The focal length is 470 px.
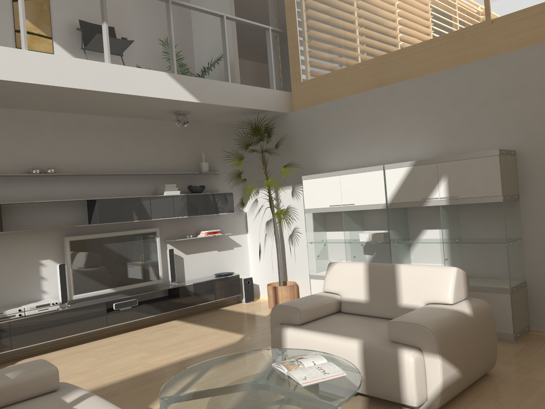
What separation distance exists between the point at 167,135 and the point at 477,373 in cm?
484

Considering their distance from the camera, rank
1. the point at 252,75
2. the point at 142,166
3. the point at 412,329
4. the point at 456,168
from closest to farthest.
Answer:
1. the point at 412,329
2. the point at 456,168
3. the point at 142,166
4. the point at 252,75

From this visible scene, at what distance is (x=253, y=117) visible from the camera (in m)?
6.79

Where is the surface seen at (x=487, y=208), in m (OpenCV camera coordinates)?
(2.16, 0.04, 4.74)

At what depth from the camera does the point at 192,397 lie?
2657 mm

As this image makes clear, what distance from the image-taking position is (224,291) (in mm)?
6690

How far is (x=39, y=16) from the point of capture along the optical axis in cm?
544

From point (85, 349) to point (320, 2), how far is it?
5.16m

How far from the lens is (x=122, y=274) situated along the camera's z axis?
5875 mm

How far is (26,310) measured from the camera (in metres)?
4.94

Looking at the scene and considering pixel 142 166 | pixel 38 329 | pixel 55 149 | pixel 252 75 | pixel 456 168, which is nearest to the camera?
pixel 456 168

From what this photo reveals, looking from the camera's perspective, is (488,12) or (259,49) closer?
(488,12)

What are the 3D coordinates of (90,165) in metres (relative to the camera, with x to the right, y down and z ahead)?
(-2.23, -0.48, 5.77)

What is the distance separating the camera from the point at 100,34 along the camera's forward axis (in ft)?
17.6

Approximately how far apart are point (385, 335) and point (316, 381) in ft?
2.77

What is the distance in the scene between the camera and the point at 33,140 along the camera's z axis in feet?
17.5

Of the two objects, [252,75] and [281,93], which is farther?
[252,75]

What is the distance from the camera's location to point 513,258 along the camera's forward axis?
4.33m

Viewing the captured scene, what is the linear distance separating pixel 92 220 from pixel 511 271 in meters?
4.54

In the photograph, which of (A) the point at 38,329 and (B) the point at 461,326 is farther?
(A) the point at 38,329

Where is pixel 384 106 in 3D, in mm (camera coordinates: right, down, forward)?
(1314, -1146, 5537)

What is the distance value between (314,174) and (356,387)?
4.03 metres

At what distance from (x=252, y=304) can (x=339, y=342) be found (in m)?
3.65
